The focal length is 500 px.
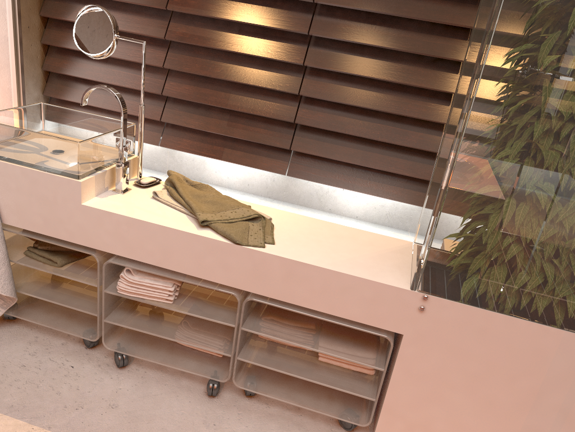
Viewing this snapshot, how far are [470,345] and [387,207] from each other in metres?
2.19

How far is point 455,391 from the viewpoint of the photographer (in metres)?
1.51

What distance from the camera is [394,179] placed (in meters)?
3.39

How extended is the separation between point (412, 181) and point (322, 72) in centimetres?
94

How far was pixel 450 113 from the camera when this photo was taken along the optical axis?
59.3 inches

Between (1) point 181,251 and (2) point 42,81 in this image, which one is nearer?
(1) point 181,251

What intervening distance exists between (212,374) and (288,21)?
230 cm

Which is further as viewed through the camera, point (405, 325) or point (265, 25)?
point (265, 25)

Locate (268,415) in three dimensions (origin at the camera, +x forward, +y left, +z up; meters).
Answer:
(1.72, 0.07, -0.69)

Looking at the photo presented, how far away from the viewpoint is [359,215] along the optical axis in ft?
12.0

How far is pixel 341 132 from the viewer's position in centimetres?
331

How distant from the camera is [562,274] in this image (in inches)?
51.2

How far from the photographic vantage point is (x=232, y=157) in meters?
3.58

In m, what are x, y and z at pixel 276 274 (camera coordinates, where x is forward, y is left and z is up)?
(1.52, 0.03, -0.18)

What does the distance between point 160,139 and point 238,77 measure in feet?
2.59

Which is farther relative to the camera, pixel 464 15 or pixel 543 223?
pixel 464 15

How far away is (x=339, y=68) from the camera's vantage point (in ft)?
10.4

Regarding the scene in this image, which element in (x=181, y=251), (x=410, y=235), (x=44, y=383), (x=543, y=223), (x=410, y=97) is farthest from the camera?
(x=410, y=235)

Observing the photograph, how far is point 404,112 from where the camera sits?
3157 mm

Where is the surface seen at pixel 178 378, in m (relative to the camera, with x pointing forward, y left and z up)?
(1.82, 0.40, -0.59)

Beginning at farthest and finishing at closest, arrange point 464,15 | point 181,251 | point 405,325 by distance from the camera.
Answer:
point 464,15 > point 181,251 > point 405,325

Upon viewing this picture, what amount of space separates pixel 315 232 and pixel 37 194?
932 millimetres

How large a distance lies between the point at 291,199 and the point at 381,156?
2.57ft
